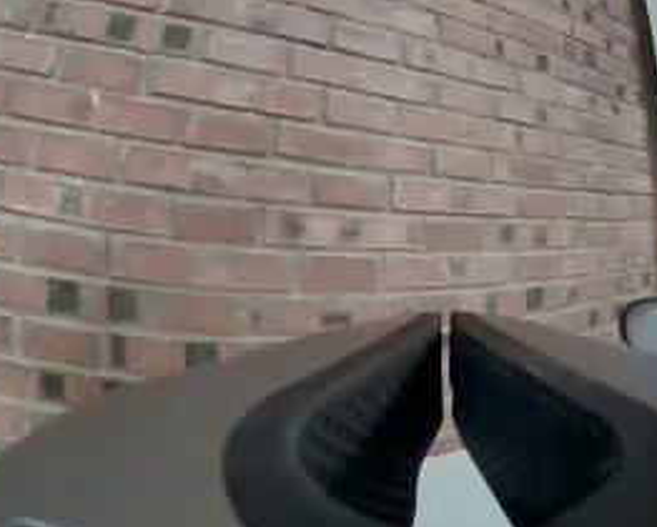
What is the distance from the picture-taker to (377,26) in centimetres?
54.3

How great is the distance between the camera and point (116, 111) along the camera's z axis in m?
0.49

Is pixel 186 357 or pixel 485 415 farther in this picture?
pixel 186 357

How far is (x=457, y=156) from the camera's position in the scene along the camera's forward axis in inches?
23.71

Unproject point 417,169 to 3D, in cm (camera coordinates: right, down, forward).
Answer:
(13.9, -14.7, 58.8)

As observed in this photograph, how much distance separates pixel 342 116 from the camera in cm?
55.1

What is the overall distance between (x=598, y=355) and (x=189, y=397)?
80 mm

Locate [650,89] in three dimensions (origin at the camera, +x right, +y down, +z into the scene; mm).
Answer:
(891, -438, 726)

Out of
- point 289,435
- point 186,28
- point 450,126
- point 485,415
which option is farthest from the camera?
point 450,126

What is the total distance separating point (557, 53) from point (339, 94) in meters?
0.53

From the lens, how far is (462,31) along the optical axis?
580 millimetres

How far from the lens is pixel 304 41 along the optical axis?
1.719 ft

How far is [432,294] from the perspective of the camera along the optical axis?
24.30 inches

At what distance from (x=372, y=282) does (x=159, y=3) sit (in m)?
0.52

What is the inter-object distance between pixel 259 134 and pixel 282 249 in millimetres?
164

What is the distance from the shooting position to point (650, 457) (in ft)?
0.14

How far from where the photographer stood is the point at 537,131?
63.9 cm

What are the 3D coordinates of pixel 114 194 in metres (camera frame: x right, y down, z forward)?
(-0.285, -0.074, 0.502)

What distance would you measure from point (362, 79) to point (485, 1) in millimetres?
341

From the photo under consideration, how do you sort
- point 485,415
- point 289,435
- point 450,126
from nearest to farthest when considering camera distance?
point 289,435, point 485,415, point 450,126

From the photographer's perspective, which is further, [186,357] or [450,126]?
[450,126]

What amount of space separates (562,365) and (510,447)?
2.8cm

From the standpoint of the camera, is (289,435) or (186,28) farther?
(186,28)
